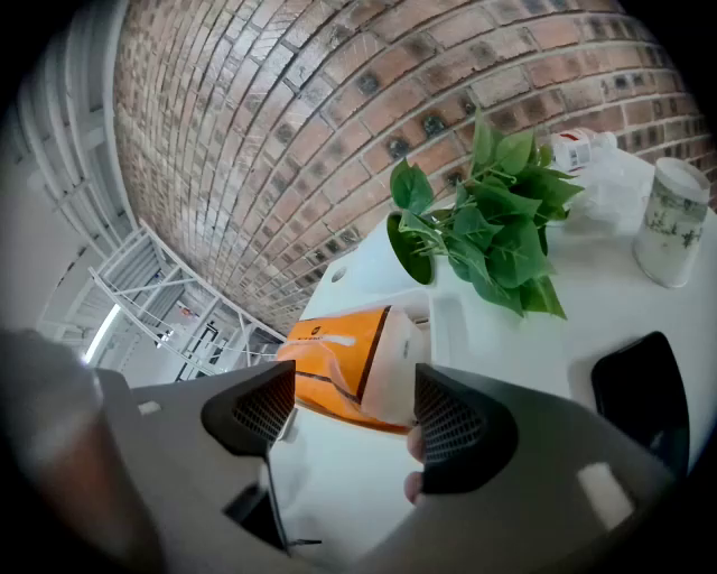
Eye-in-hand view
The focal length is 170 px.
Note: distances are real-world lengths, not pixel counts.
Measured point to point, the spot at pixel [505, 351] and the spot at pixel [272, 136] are 54.0 centimeters apart.
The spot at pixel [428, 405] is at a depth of 6.9 centimeters.
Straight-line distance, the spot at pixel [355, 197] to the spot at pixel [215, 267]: 103.7 centimeters.
